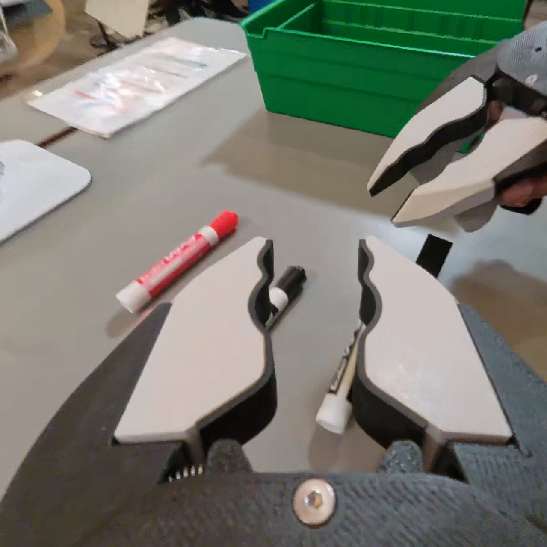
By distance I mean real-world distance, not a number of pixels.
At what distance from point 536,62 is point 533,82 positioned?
0.014 metres

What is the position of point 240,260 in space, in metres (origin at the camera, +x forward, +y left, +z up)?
(0.115, 0.010, 0.004)

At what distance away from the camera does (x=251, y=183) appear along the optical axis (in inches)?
14.72

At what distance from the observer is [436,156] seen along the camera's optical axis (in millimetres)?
221

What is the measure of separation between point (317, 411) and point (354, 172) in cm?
25.4

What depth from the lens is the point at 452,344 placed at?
0.251 ft

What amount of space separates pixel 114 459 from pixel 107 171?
0.414m

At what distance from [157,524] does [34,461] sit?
28mm

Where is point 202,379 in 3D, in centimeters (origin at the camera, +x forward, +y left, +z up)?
(7.6, 1.4, -2.2)

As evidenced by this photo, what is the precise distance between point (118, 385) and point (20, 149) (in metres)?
0.493

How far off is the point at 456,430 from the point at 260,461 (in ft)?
0.576

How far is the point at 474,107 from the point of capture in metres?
0.188

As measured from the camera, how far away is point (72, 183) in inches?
15.82

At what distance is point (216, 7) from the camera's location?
2.730m

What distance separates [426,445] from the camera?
0.061 metres

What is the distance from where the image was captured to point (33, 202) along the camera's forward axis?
0.388 meters

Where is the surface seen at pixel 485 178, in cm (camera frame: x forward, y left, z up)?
(16.8, -11.3, 5.1)

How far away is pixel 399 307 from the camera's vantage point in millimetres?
89
